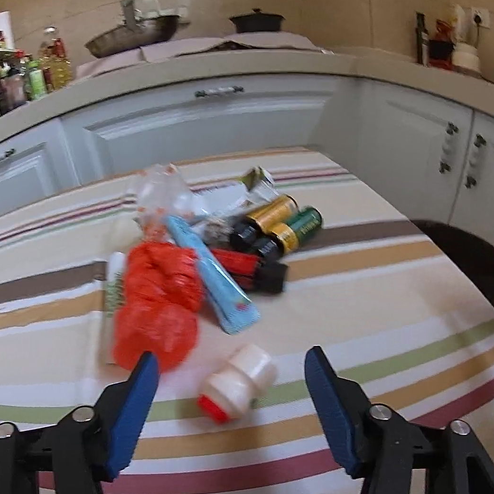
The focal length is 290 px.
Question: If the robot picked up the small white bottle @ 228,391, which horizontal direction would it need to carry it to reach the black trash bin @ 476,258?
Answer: Right.

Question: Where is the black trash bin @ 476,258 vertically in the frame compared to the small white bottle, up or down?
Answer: Up.

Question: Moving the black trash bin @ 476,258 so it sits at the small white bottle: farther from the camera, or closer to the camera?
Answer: Closer.

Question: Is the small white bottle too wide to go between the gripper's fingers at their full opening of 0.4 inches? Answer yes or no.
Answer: Yes.

